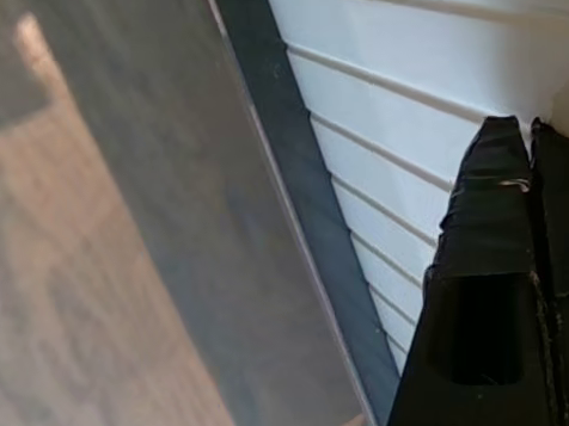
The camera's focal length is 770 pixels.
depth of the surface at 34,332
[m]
0.514
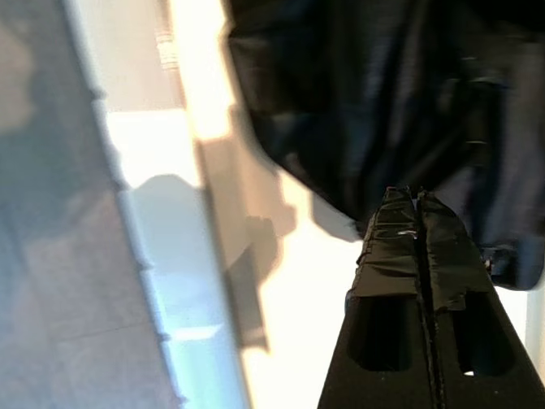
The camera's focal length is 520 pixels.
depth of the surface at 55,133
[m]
0.523
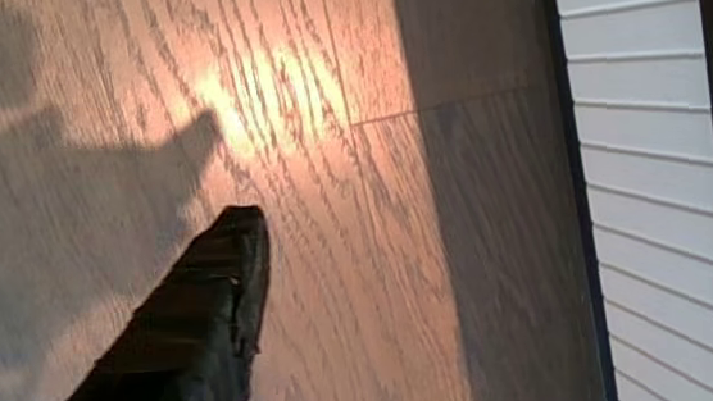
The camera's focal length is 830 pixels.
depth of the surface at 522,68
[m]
0.529
